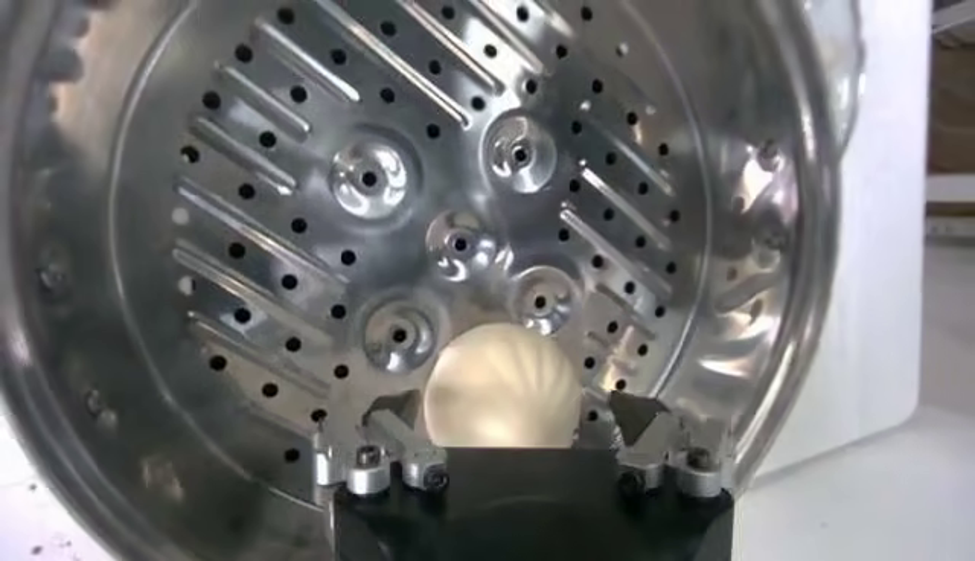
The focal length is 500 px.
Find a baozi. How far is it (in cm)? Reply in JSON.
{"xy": [501, 389], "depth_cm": 23.5}
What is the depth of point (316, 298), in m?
0.222
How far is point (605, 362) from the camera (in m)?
0.270
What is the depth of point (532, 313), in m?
0.253
